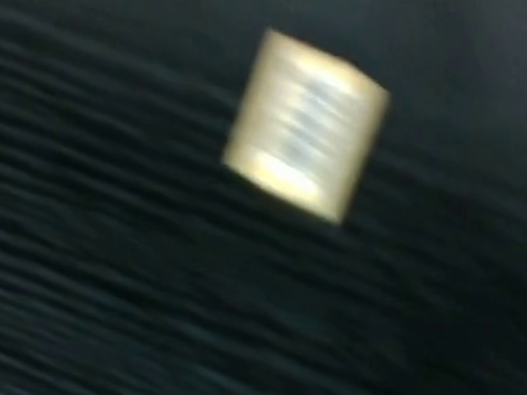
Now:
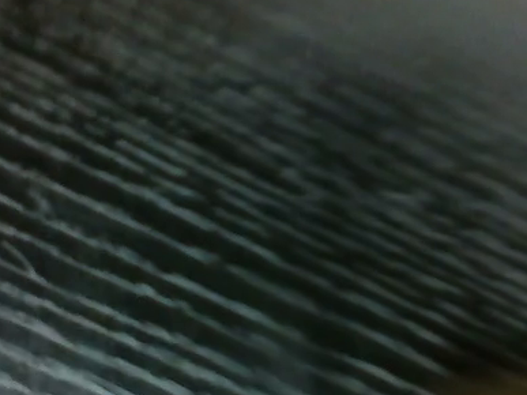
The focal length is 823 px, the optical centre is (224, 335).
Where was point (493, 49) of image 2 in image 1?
out of view
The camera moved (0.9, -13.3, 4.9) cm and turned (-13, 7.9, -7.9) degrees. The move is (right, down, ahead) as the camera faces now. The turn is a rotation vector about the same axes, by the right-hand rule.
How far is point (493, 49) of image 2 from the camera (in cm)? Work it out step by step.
Match in image 1: out of view, so can't triangulate
Estimated depth: about 13.5 cm
